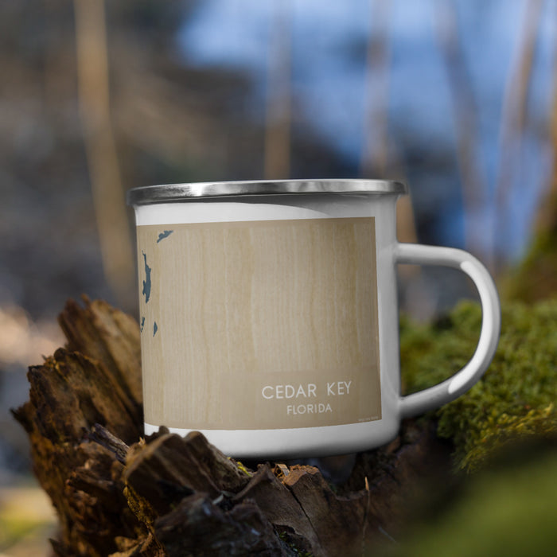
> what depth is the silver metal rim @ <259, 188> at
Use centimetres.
26.3 cm
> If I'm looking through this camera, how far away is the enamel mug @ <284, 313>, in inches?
10.6 in
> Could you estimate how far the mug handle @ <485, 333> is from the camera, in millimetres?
290 mm
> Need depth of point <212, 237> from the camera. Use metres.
0.271 m
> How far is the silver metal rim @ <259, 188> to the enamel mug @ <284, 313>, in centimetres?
3.8 cm
